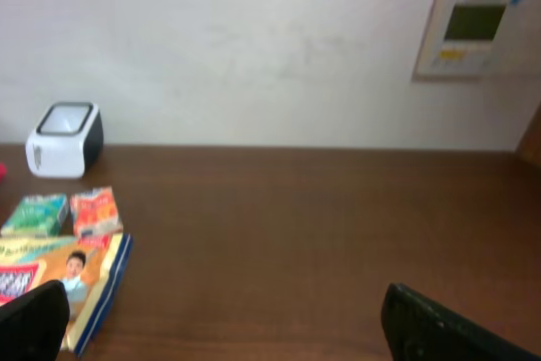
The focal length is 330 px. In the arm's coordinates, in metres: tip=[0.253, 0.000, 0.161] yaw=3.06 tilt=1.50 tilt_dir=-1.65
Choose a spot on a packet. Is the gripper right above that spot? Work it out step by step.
Packet: at (36, 220)
Spot straight below the gripper: below the image
Offset right in the image ≈ -0.214 m
Offset up in the image ≈ 0.231 m
Image right, in the arm's axes = (cos(yaw), sin(yaw)) = (cos(3.06), sin(3.06)) = (-0.997, 0.082)
Image up, in the arm's axes = (-sin(yaw), cos(yaw)) = (-0.082, -0.997)
Move = offset right × image right + offset up × image up = -0.214 × (-0.997, 0.082) + 0.231 × (-0.082, -0.997) = (0.194, -0.248) m
Goal = tip + move = (0.253, 0.000) + (0.194, -0.248) = (0.447, -0.248) m
Distance to move = √(0.194² + (-0.248)²) = 0.315 m
Lined up (within 0.02 m)? 0.315 ≥ 0.02, so no
